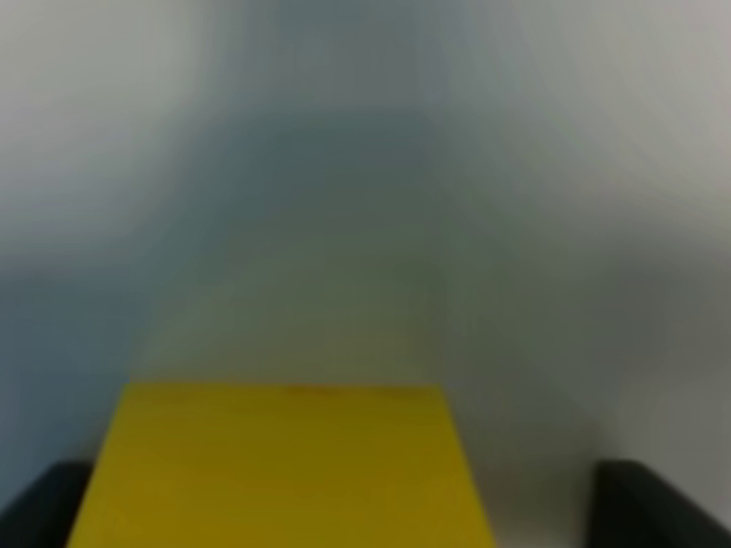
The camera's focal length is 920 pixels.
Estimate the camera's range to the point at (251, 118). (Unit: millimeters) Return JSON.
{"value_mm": 107}
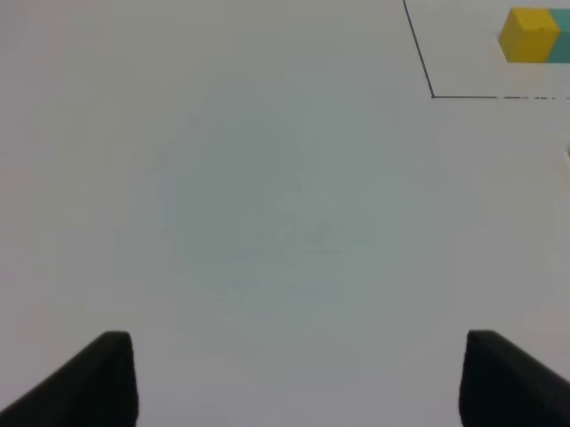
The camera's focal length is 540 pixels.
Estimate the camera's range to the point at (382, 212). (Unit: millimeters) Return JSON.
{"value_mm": 427}
